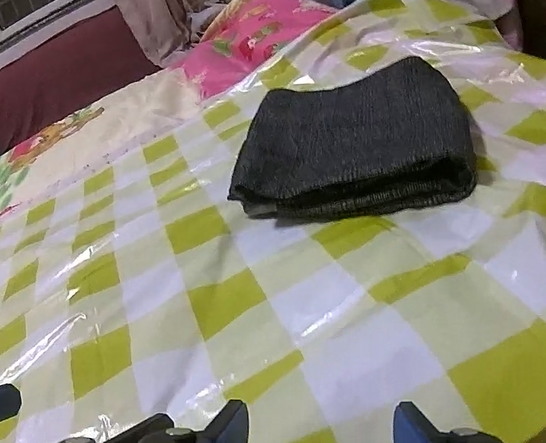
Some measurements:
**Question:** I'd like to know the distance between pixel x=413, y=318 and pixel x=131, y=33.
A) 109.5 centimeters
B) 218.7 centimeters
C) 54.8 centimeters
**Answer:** B) 218.7 centimeters

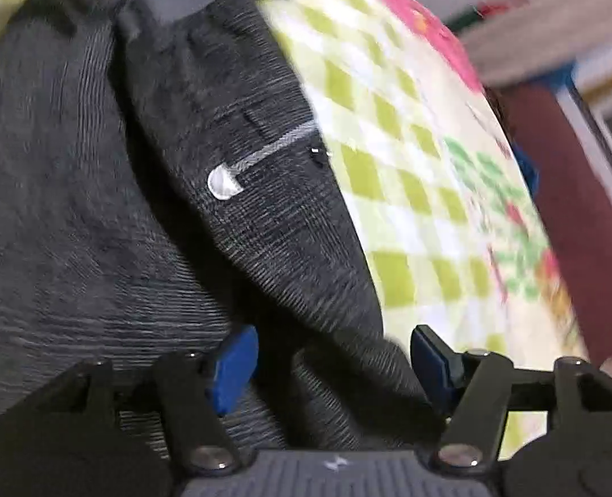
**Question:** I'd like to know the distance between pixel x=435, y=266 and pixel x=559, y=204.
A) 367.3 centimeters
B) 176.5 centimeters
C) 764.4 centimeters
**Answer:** B) 176.5 centimeters

